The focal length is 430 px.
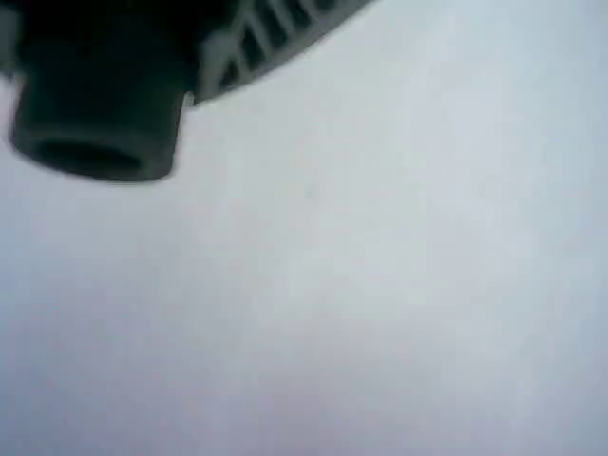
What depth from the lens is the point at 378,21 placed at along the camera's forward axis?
0.171 metres

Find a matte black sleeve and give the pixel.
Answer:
(94, 129)
